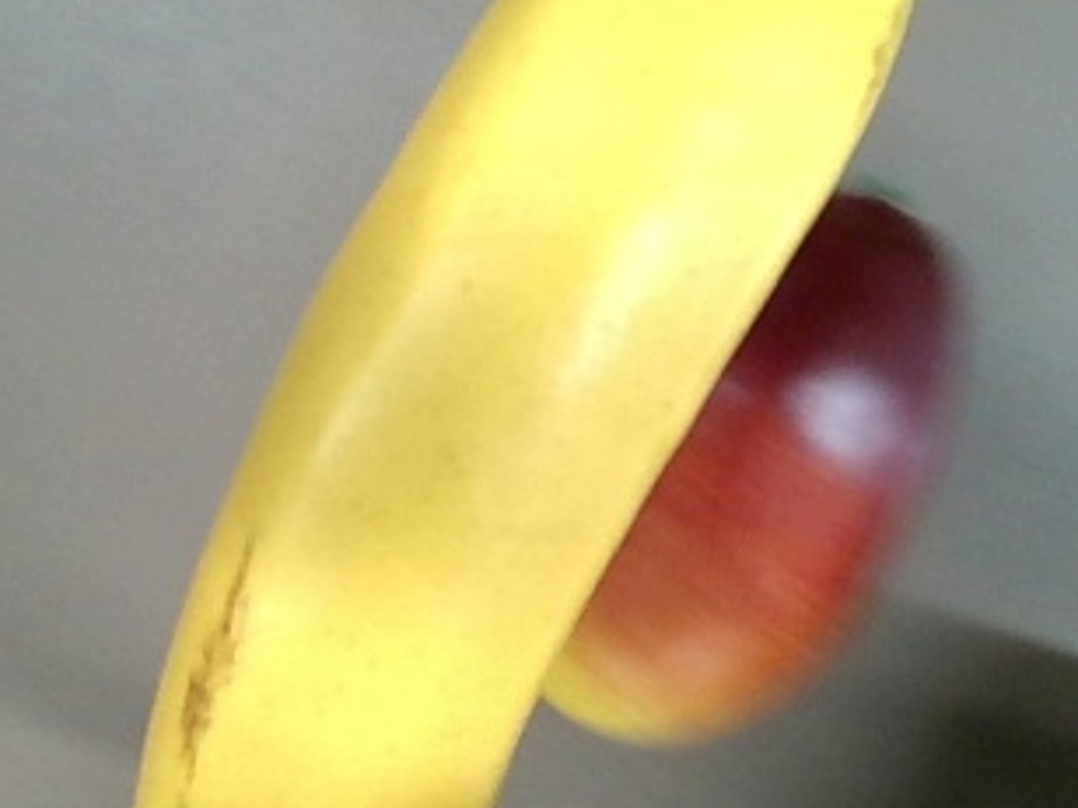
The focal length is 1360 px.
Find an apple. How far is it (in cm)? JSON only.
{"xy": [771, 519], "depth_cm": 25.2}
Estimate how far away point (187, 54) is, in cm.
30.0
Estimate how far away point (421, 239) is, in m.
0.12
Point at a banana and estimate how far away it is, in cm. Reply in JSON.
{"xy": [617, 169], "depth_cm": 11.6}
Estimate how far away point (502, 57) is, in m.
0.12
